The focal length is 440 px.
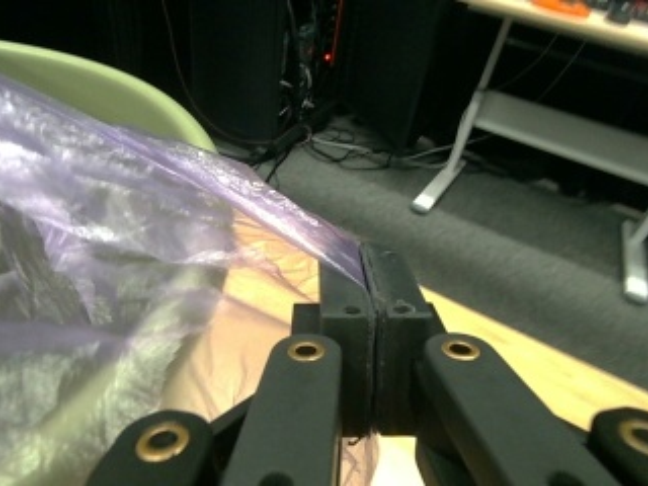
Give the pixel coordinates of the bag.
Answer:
(225, 191)

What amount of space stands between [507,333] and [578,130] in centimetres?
157.2

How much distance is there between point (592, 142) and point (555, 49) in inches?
14.46

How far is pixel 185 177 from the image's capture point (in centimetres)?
13.6

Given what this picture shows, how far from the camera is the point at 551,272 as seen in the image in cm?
150.9

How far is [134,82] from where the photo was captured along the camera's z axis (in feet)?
0.549

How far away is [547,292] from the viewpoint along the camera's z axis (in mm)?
1428

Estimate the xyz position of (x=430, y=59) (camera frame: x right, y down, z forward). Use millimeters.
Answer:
(362, -624, 1498)

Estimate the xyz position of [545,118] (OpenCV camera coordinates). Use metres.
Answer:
(0.838, -0.471, 1.666)

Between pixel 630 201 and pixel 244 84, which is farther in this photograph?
pixel 630 201

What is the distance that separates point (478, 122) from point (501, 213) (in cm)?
36.9

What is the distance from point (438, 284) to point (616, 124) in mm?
996

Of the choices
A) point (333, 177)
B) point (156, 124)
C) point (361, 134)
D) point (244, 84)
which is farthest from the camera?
point (361, 134)

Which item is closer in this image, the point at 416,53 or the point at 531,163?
the point at 416,53

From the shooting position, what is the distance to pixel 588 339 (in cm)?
130.0

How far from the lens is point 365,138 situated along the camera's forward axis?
2.062m

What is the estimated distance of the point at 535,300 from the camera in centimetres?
139.3

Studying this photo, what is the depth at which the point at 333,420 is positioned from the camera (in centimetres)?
5.5
